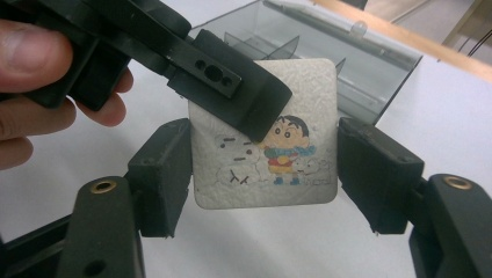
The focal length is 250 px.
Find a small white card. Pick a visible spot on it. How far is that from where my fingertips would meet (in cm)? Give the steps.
Where the fingertips would meet: at (265, 153), depth ≈ 11.2 cm
Small white card: at (277, 172), depth ≈ 8.7 cm
Forward = object depth - fingertip depth = 8.7 - 11.2 = -2.5 cm
Right of the fingertips ≈ 0.2 cm
Down from the fingertips ≈ 0.5 cm
Total distance = √(forward² + right² + down²) = √((-2.5)² + 0.2² + 0.5²) = 2.6 cm
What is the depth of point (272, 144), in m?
0.089
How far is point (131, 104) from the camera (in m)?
0.228
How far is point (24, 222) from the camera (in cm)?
15.6
